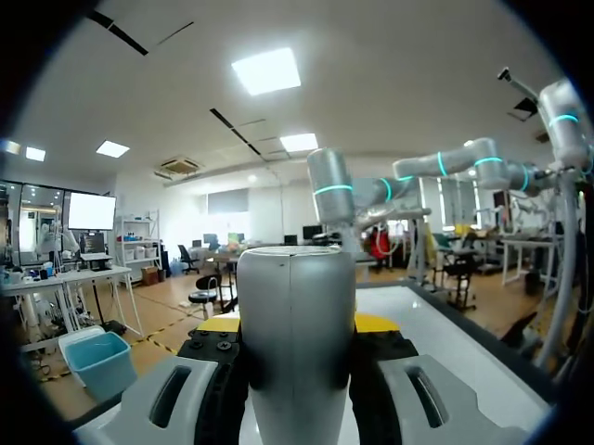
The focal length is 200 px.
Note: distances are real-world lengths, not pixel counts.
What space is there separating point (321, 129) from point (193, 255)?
4353mm

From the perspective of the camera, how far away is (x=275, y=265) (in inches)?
2.78

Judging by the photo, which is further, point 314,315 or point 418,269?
point 418,269

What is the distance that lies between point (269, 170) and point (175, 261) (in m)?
3.370

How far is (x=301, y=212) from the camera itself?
195.82 inches

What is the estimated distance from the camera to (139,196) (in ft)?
11.608

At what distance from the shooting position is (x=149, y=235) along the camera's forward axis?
12.492 ft

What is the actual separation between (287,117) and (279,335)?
9.517ft

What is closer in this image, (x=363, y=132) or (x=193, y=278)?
(x=363, y=132)

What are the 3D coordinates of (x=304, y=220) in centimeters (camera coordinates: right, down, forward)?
(8.3, -22.9, 495.3)

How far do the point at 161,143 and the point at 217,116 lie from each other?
1.242 metres

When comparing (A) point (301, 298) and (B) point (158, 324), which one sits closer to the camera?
(A) point (301, 298)

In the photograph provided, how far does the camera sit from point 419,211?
72.85 inches

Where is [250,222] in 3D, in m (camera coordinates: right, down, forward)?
(-1.363, -0.192, 5.092)

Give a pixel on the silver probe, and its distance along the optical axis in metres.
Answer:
(297, 324), 0.067 metres

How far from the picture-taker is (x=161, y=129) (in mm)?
2060

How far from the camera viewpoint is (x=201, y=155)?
3274 mm

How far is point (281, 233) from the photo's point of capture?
5.005 metres
